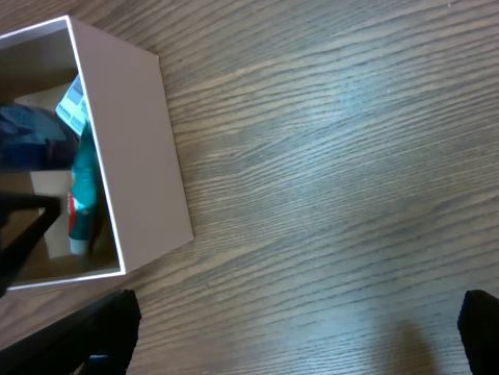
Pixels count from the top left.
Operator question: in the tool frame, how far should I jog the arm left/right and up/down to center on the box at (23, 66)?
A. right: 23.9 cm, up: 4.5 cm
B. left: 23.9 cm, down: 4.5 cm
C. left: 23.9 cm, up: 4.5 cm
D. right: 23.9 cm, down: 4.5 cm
C. left: 23.9 cm, up: 4.5 cm

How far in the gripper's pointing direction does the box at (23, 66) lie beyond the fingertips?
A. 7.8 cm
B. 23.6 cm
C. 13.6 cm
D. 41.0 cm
B. 23.6 cm

